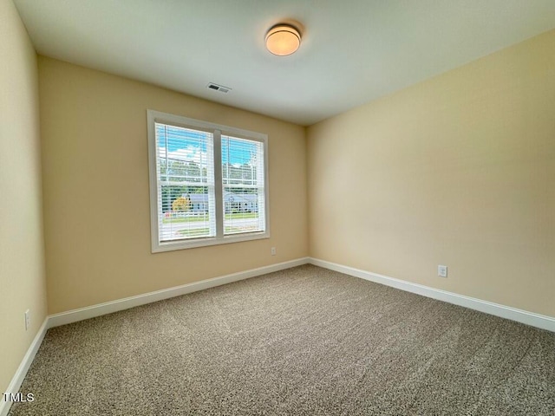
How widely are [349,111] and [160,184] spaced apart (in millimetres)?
2978

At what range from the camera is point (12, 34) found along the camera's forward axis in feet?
5.35

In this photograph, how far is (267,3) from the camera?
1.71 metres

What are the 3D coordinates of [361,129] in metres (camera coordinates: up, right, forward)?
(1.20, 1.27, 3.51)

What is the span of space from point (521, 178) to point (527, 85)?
861 mm

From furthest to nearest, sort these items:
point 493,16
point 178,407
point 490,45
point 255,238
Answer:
point 255,238
point 490,45
point 493,16
point 178,407

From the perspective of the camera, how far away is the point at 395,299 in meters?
2.78

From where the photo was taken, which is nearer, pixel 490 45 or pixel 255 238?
pixel 490 45

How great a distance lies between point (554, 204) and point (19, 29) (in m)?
4.62

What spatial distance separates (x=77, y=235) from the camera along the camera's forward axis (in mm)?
2369

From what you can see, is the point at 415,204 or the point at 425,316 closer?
the point at 425,316

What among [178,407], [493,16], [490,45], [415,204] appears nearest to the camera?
[178,407]

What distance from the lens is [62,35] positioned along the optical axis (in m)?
1.98

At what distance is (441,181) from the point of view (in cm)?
270

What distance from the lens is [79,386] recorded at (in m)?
1.50

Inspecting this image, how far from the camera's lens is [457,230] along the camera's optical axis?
2592 millimetres

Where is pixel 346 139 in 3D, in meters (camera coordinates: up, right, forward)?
(1.10, 1.11, 3.72)

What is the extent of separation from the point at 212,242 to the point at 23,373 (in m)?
1.99

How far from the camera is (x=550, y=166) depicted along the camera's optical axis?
2043mm

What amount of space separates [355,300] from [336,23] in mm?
2807

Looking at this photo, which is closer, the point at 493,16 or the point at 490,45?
the point at 493,16

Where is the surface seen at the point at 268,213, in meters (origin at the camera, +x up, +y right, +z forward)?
(-0.10, -0.15, 3.89)

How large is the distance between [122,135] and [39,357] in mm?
2148
